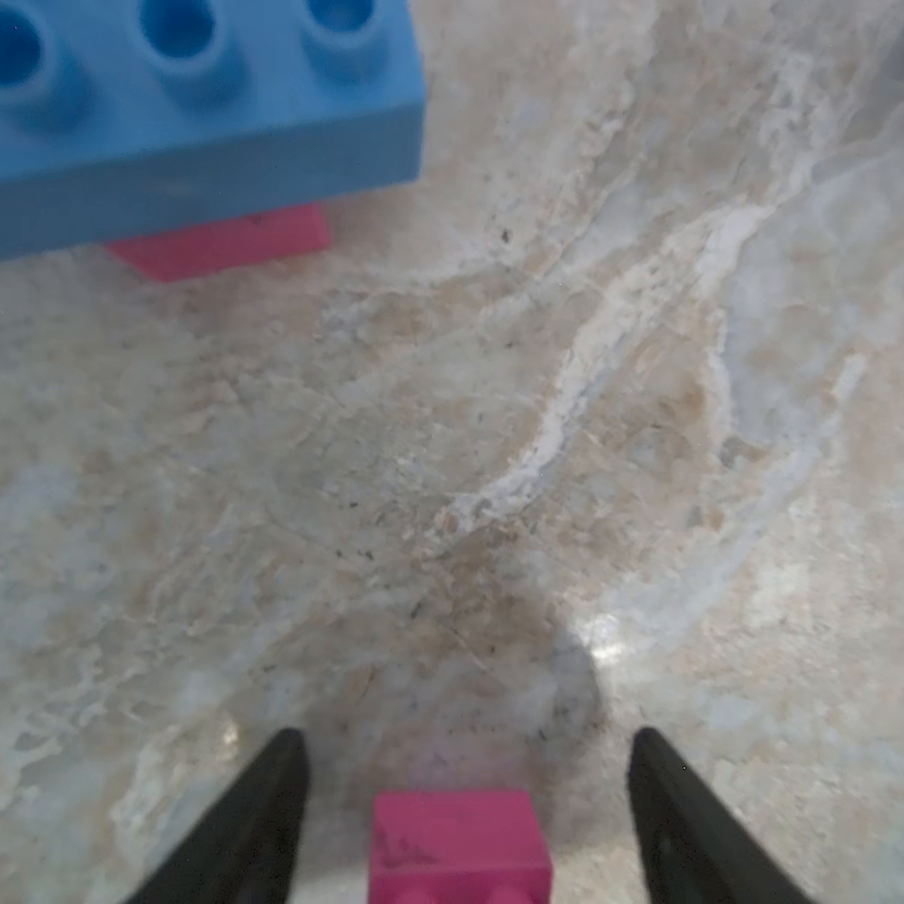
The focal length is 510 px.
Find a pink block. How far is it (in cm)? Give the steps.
Location: (458, 845)
Opposite edges: (371, 847), (546, 847)
Size in the image = 546 - 371 = 175 px
Actual size ≈ 3.1 cm
Depth = focal length × actual size / size in the image = 510 × 3.1 / 175 = 9.0 cm
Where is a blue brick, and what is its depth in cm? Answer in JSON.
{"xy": [6, 129], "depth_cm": 5.2}
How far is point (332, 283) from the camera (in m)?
0.095
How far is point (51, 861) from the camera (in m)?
0.094
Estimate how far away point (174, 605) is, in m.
0.095
